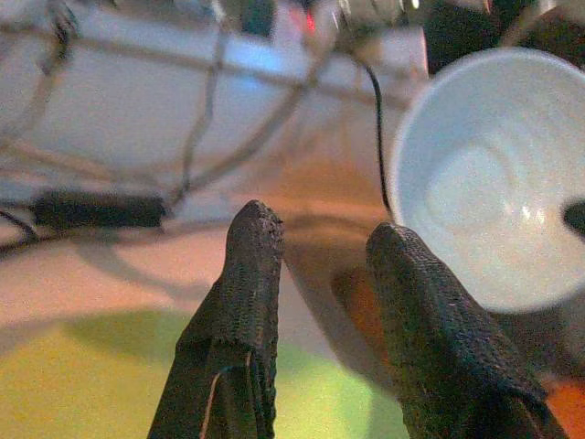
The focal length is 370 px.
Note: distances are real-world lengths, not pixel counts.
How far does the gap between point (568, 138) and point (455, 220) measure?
10.1 cm

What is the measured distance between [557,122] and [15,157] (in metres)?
0.54

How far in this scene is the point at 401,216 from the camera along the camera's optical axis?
0.24 m

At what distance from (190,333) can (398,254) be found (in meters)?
0.05

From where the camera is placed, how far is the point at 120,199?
0.43 m

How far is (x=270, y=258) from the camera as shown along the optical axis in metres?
0.08

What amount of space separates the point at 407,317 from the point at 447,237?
251 mm

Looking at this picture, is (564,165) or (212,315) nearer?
(212,315)

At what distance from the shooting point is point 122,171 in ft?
1.48

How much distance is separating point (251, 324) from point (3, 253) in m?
0.37

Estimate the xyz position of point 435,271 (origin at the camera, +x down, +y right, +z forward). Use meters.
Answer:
(0.009, 0.028, 0.073)

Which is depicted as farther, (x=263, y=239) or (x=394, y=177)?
(x=394, y=177)

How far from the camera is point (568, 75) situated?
0.847ft

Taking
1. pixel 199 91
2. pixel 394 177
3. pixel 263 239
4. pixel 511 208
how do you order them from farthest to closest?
pixel 199 91 → pixel 511 208 → pixel 394 177 → pixel 263 239

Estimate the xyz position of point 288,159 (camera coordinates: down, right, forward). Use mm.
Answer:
(-89, -9, 504)

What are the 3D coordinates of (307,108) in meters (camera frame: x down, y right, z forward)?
(-0.153, 0.017, 0.484)

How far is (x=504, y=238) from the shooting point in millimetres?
299

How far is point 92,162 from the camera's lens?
0.44 metres

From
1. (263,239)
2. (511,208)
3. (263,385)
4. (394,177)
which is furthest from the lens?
(511,208)

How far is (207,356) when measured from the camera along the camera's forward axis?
0.06m

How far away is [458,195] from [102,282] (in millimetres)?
312

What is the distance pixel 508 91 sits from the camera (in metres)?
0.28

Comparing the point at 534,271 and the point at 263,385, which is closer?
the point at 263,385
